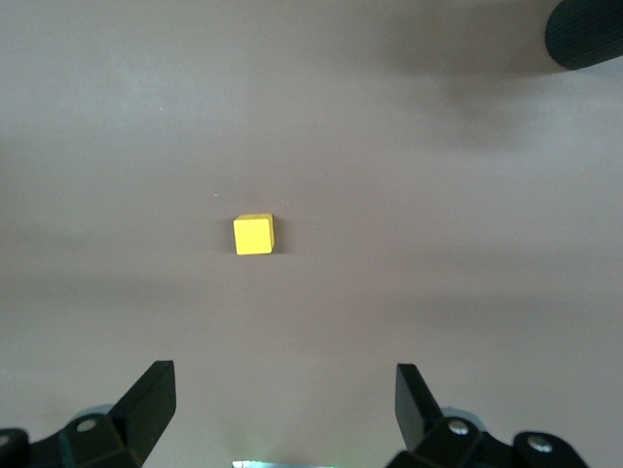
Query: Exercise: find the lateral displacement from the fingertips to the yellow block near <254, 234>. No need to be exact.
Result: 7 centimeters to the left
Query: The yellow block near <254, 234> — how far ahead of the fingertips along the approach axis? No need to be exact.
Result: around 37 centimeters
